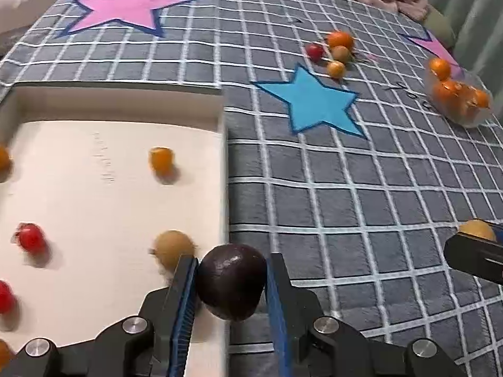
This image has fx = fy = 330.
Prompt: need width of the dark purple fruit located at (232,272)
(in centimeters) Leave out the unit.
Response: 2.4

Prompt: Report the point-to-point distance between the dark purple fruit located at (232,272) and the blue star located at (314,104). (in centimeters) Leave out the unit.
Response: 27.3

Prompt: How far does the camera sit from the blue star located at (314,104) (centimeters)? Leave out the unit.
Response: 33.9

